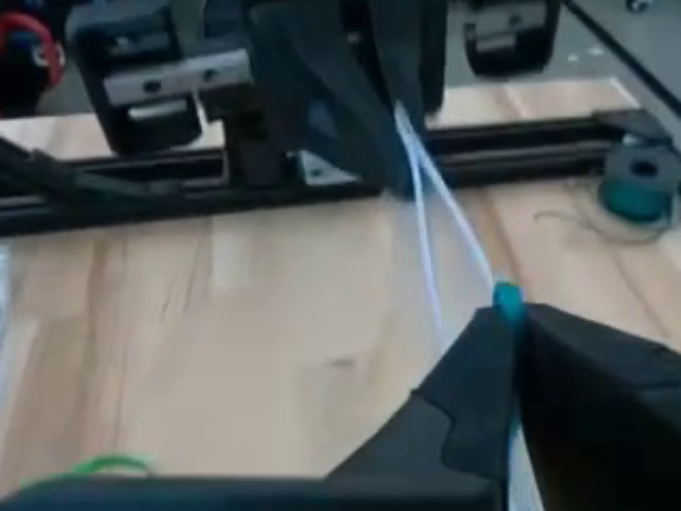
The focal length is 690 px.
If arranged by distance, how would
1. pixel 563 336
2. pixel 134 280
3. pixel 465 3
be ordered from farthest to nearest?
pixel 134 280 → pixel 465 3 → pixel 563 336

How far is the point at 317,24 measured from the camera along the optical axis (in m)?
0.234

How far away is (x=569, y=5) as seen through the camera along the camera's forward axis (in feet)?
9.144

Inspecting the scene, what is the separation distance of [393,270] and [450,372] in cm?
44.4

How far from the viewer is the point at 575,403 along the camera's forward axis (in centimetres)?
7.1

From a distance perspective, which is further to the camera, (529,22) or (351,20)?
(529,22)

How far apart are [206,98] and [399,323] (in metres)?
0.256

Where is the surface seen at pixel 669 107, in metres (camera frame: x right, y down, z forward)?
(1.081, -0.487, 2.105)

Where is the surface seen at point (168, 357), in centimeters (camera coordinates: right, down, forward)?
(-10.8, 6.5, 47.1)

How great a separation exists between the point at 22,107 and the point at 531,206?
1.893m

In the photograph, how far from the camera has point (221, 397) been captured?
44.3cm

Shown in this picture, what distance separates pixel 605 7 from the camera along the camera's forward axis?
2758 mm

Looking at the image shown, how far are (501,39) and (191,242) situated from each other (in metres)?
0.344

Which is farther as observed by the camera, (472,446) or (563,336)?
(563,336)

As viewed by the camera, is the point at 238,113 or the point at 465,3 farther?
the point at 238,113

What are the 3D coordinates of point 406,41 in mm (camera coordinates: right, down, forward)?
(23, -75, 235)

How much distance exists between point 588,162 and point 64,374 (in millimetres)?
448

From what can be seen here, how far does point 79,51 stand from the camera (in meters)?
0.237

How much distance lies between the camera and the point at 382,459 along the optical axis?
63 millimetres

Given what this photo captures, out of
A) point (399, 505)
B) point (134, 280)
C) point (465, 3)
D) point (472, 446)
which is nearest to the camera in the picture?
point (399, 505)

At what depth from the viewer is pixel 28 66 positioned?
205.0 centimetres

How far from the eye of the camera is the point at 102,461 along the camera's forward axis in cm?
41.5

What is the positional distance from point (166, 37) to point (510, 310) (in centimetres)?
18.7
